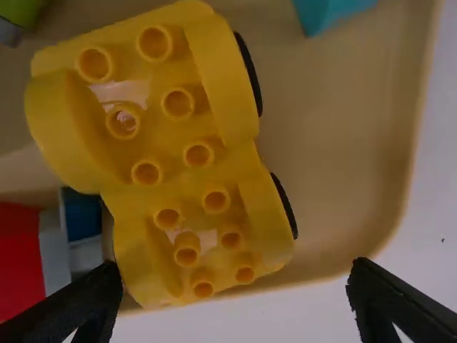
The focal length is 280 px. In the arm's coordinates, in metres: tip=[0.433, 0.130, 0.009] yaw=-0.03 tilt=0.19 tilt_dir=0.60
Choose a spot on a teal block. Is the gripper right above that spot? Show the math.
Teal block: at (328, 12)
Spot straight below the gripper: (235, 274)
Offset right in the image ≈ 0.030 m
Offset up in the image ≈ 0.081 m
Image right, in the arm's axes = (cos(yaw), sin(yaw)) = (cos(-0.03), sin(-0.03)) = (1.000, -0.030)
Image up, in the arm's axes = (-sin(yaw), cos(yaw)) = (0.030, 1.000)
Move = offset right × image right + offset up × image up = 0.030 × (1.000, -0.030) + 0.081 × (0.030, 1.000) = (0.032, 0.080) m
New position = tip + move = (0.433, 0.130) + (0.032, 0.080) = (0.465, 0.210) m
Length of the move = √(0.032² + 0.080²) = 0.086 m
Lined up (within 0.02 m)? 0.086 ≥ 0.02, so no
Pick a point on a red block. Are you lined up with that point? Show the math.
Red block: at (19, 258)
Spot straight below the gripper: (235, 274)
Offset right in the image ≈ -0.072 m
Offset up in the image ≈ 0.006 m
Image right, in the arm's axes = (cos(yaw), sin(yaw)) = (cos(-0.03), sin(-0.03)) = (1.000, -0.030)
Image up, in the arm's axes = (-sin(yaw), cos(yaw)) = (0.030, 1.000)
Move = offset right × image right + offset up × image up = -0.072 × (1.000, -0.030) + 0.006 × (0.030, 1.000) = (-0.072, 0.008) m
New position = tip + move = (0.433, 0.130) + (-0.072, 0.008) = (0.361, 0.138) m
Length of the move = √((-0.072)² + 0.008²) = 0.072 m
Lined up (within 0.02 m)? 0.072 ≥ 0.02, so no
